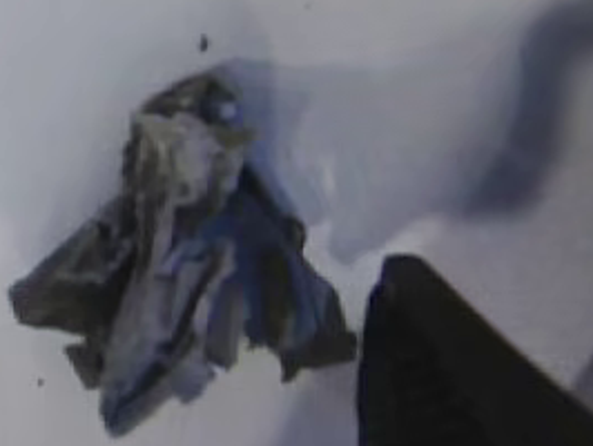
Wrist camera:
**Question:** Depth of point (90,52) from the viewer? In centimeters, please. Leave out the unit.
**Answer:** 13.2

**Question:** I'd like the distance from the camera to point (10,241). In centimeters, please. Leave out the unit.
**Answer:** 14.1

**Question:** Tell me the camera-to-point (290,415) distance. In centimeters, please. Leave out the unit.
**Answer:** 15.3

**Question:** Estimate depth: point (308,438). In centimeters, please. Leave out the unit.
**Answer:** 15.5

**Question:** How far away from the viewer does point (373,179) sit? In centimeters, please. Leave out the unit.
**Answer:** 14.1

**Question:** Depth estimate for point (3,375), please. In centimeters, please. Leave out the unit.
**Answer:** 14.8

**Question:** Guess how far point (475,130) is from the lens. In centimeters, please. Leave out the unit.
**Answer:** 14.0

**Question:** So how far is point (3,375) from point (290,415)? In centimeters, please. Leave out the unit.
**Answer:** 3.9

